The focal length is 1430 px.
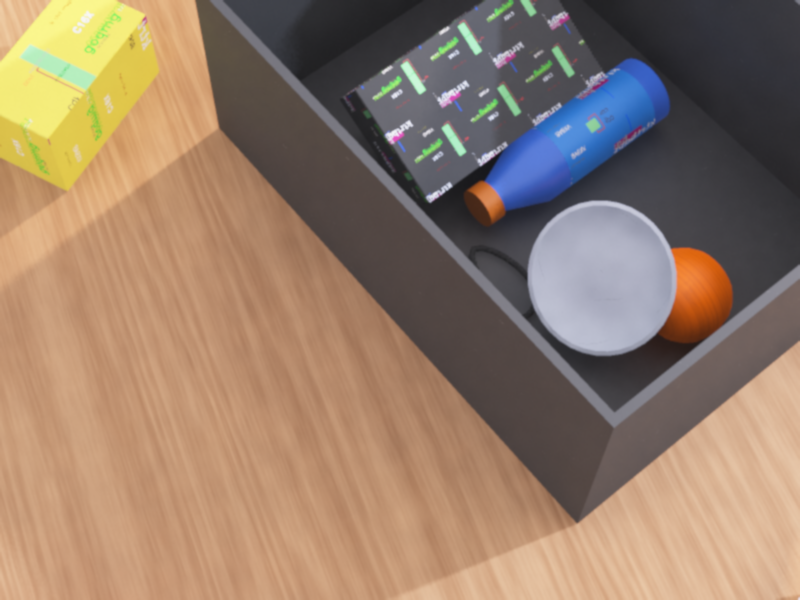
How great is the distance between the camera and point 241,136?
3.419ft

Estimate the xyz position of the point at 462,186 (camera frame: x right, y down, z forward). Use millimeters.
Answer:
(46, -84, 1052)

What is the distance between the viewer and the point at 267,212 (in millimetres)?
1044

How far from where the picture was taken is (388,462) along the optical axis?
3.142 ft

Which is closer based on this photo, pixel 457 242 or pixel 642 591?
pixel 642 591

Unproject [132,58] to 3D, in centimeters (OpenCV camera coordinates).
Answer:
(-19.6, -17.7, 104.9)

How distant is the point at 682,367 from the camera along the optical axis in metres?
0.805

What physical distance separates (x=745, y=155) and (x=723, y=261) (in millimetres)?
94

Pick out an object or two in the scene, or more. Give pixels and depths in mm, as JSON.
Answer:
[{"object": "bottle", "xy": [571, 141], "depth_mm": 1012}, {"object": "bowl", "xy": [602, 278], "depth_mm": 971}]

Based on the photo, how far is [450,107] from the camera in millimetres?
999

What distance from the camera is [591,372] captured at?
0.986m

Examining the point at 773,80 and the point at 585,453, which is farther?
the point at 773,80

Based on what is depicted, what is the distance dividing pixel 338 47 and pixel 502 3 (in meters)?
0.147

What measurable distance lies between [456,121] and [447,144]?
1.8 centimetres

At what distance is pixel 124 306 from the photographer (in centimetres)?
100.9

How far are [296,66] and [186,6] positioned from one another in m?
0.120

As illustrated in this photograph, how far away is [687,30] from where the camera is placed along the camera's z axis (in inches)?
40.91
